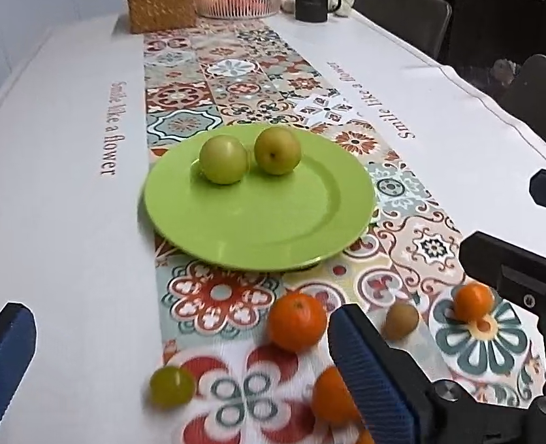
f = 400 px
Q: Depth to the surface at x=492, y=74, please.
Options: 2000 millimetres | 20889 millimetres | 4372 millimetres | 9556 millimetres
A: 2000 millimetres
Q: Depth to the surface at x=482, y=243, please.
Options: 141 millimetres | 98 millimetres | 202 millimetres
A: 141 millimetres
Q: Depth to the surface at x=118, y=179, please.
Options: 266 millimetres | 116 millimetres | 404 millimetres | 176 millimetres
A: 404 millimetres
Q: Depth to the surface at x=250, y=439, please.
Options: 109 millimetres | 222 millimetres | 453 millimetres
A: 222 millimetres
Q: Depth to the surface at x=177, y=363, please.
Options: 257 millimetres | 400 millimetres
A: 257 millimetres
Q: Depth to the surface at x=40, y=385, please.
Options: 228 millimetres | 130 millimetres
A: 228 millimetres
